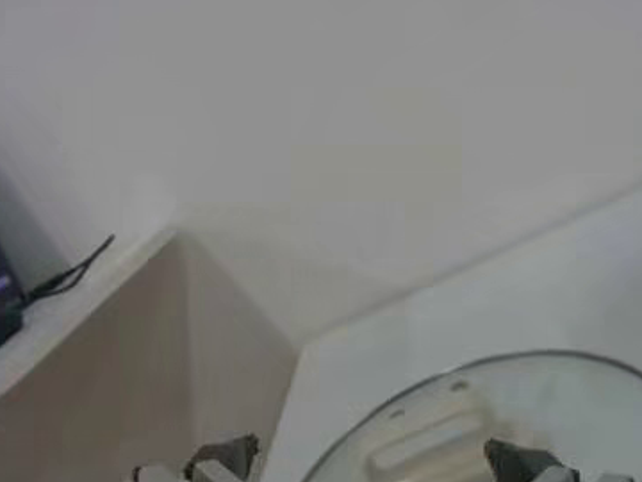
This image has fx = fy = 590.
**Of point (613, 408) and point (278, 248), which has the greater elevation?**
point (278, 248)

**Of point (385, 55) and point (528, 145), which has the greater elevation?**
point (385, 55)

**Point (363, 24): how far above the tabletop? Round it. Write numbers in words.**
twenty-seven centimetres

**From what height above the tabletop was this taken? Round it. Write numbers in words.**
twenty-six centimetres

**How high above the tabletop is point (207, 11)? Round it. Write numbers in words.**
thirty-six centimetres

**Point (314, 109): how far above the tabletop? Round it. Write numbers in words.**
twenty-two centimetres

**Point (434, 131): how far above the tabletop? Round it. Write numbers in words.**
fifteen centimetres

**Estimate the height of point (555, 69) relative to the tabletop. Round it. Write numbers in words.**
fifteen centimetres

